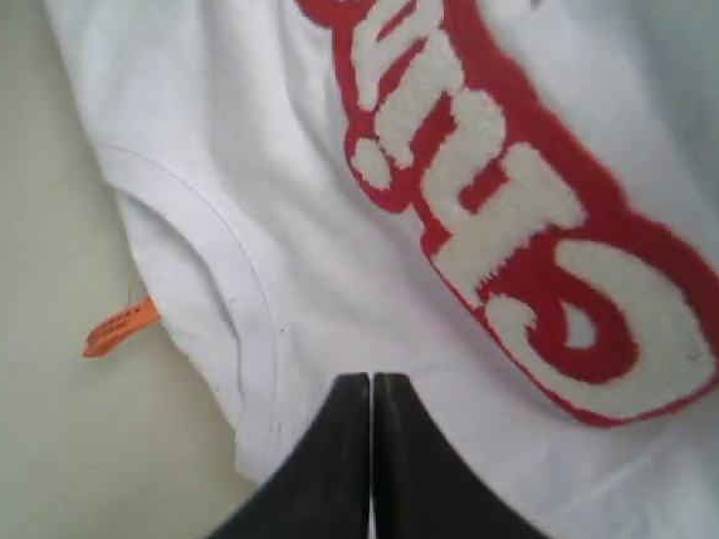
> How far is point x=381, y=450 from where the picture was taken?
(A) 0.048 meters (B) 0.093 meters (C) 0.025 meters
(B) 0.093 meters
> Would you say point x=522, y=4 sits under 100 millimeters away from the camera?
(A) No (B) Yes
(A) No
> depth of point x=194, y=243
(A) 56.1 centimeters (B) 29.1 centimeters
(B) 29.1 centimeters
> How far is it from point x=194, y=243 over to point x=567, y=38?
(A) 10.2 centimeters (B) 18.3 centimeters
(B) 18.3 centimeters
